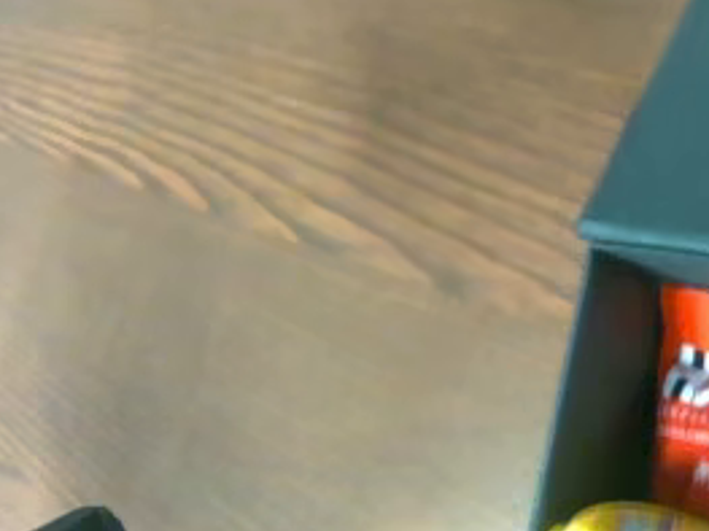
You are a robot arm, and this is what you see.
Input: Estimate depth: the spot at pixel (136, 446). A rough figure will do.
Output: Approximately 50 cm
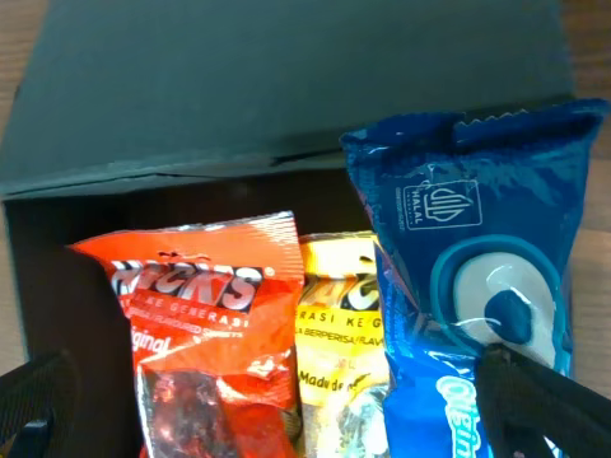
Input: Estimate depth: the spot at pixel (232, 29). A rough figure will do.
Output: Approximately 14 cm
